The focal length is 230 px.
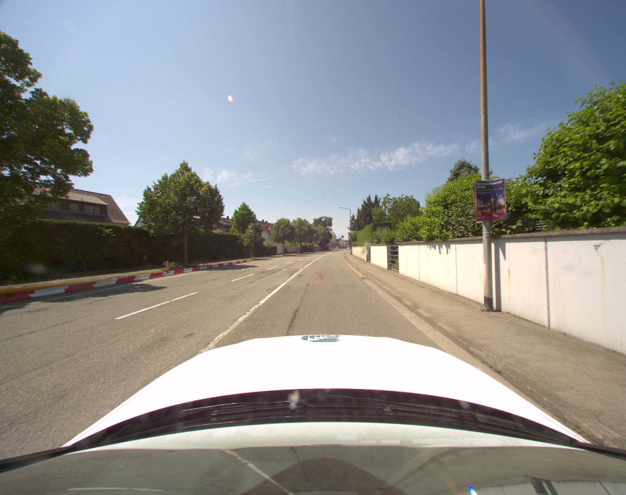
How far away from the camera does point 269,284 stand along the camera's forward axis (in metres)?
9.91

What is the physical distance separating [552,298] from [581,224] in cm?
120

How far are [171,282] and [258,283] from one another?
15.1ft

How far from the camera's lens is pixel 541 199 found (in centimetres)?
381

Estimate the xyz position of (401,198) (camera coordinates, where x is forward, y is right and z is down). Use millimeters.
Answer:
(53372, 19217, -10807)

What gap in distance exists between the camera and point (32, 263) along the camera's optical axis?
14.0 meters

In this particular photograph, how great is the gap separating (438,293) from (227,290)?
7068 millimetres

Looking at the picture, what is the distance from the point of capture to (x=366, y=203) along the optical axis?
62942 millimetres

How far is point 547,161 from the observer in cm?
385

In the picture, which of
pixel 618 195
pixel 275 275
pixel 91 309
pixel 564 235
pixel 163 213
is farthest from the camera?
pixel 163 213

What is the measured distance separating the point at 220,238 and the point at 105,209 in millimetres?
20798

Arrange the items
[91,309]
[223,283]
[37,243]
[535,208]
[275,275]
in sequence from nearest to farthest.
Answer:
[535,208], [91,309], [223,283], [275,275], [37,243]

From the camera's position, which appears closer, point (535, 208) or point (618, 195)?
point (618, 195)

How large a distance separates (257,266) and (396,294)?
14.8 metres

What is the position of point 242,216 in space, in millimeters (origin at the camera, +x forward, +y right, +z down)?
(40484, -12993, -4961)

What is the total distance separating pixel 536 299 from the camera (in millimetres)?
4072

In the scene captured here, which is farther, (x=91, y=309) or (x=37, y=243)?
(x=37, y=243)

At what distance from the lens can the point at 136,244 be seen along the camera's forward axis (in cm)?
2019

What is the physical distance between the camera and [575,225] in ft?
11.7

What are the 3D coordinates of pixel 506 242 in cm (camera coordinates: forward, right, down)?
(472, 382, -7)

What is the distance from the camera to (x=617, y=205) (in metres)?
2.94

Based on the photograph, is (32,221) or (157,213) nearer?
(32,221)

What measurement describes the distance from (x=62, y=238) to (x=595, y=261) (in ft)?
77.5
